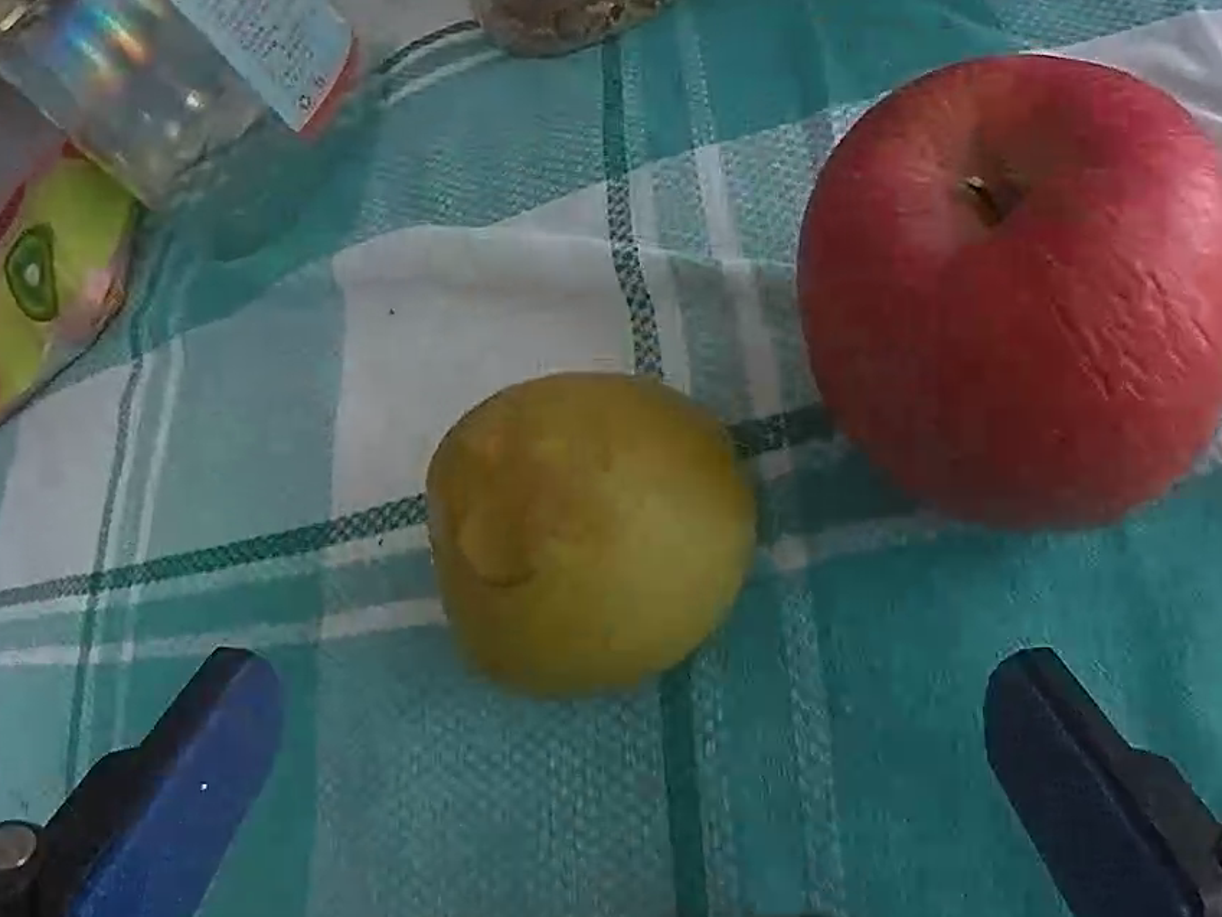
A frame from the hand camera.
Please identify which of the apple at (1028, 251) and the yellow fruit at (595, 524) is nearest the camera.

apple

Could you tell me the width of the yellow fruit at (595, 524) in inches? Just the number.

1.8

